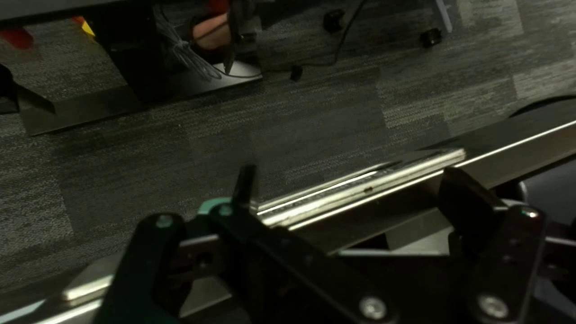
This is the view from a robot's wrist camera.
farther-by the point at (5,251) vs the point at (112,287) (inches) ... 29.1
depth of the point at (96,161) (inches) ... 34.7
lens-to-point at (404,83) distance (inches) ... 45.0
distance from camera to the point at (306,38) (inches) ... 41.5
